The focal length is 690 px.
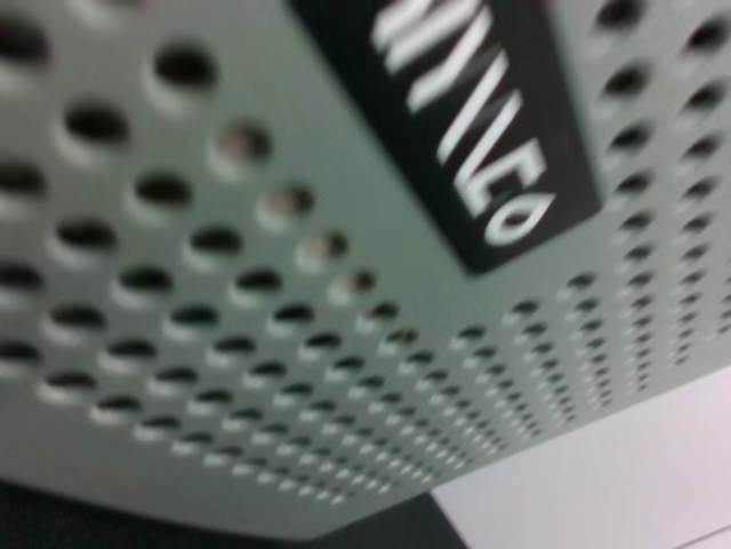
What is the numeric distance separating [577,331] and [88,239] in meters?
0.096

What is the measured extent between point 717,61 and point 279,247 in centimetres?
5.8

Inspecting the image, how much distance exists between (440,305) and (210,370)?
0.121 feet

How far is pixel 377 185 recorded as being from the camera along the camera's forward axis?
0.084 m

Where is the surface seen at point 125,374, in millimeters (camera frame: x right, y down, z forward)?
(-33, 14, 99)

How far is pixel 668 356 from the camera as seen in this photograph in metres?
0.169

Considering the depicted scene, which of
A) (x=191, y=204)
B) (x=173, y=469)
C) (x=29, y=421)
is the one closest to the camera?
(x=191, y=204)

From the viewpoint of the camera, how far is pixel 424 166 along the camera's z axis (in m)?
0.084

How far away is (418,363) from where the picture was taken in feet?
0.418

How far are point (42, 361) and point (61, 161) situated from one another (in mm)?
34

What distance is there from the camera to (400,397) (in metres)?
0.136

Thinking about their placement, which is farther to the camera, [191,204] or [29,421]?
[29,421]

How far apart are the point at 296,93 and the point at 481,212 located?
3.5 centimetres

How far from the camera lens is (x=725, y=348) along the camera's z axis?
0.593ft

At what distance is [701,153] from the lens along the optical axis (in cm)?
10.2

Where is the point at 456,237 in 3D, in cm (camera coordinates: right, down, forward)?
(1.4, -0.6, 9.7)

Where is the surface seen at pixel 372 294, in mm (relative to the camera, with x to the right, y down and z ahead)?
(2, 2, 102)

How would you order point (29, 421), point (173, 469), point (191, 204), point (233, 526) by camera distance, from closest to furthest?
point (191, 204), point (29, 421), point (173, 469), point (233, 526)

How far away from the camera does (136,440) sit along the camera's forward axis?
4.54 inches

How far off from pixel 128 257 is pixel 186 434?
0.048 metres

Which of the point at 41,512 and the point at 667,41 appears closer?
the point at 667,41

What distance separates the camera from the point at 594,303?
0.426 feet

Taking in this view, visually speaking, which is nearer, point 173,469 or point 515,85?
point 515,85
